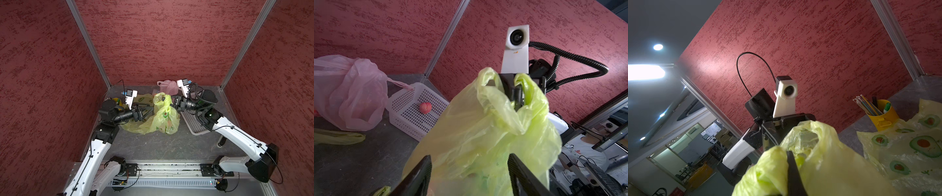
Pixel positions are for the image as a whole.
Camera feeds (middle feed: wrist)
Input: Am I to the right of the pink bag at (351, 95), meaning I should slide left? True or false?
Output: true
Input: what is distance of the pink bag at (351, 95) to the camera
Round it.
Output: 32cm from the camera.
